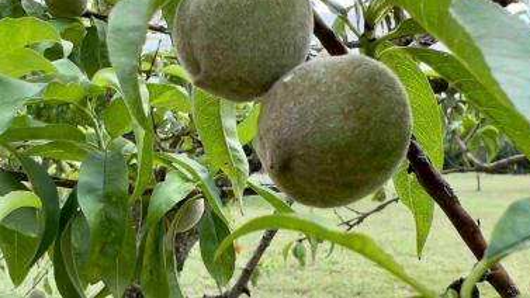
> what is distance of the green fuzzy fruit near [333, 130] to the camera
35.9 centimeters
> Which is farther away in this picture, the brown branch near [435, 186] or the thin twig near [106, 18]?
the thin twig
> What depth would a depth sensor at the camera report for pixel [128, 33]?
35.8 centimeters
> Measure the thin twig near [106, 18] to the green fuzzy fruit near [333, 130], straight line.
35.6 centimeters
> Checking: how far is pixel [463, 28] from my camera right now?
31.7 centimeters
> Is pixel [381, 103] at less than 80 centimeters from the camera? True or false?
true
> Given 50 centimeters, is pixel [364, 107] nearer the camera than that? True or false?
true
